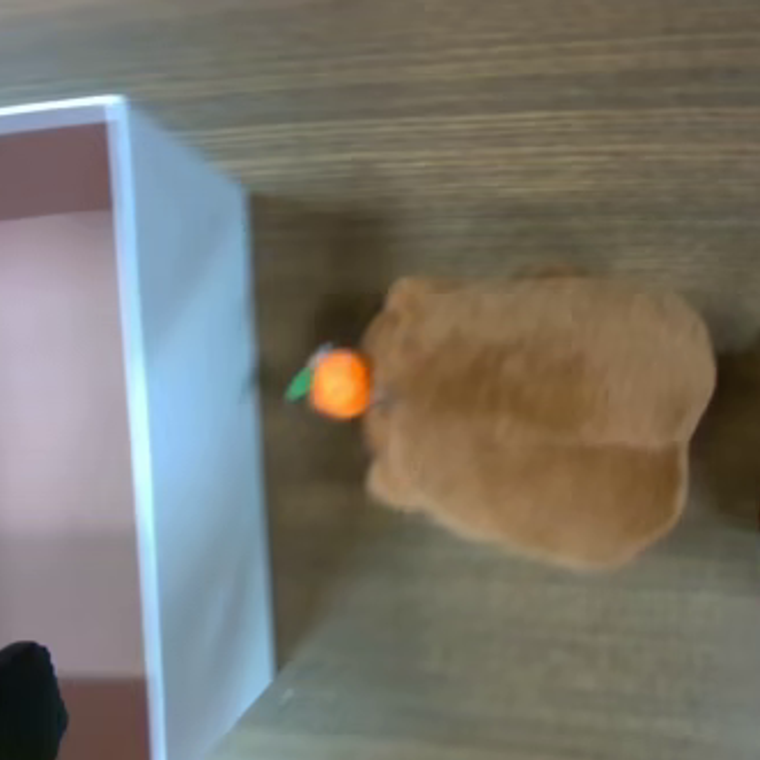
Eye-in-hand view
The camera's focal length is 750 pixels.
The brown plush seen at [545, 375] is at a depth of 8 inches.
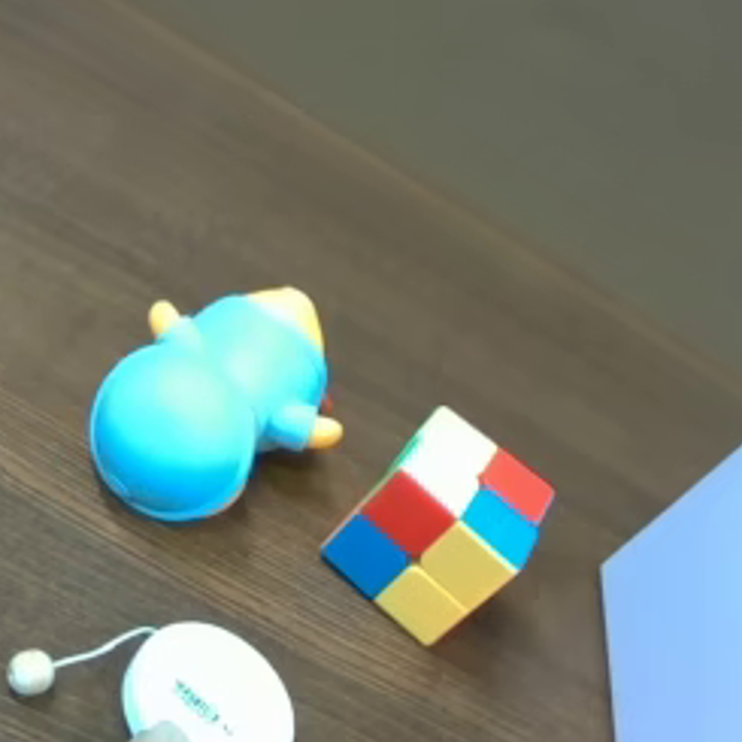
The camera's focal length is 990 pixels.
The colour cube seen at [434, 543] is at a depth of 12 inches.
